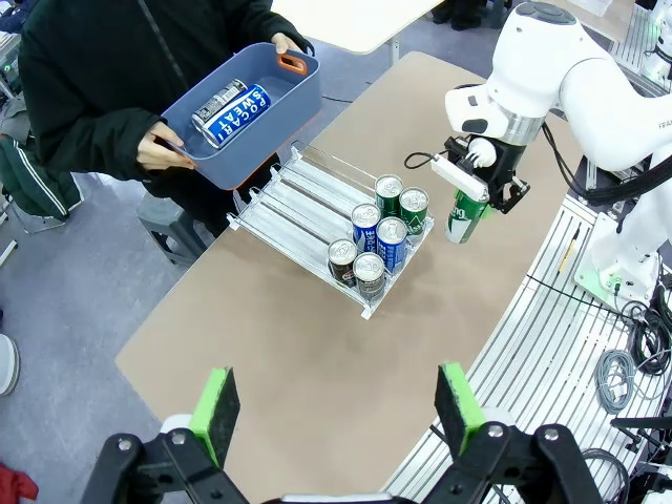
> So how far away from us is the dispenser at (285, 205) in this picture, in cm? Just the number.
84
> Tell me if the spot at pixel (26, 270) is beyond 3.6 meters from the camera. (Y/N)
N
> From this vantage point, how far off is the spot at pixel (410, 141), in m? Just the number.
0.88
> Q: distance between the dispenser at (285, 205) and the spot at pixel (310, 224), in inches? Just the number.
3
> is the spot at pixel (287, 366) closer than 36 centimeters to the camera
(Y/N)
N
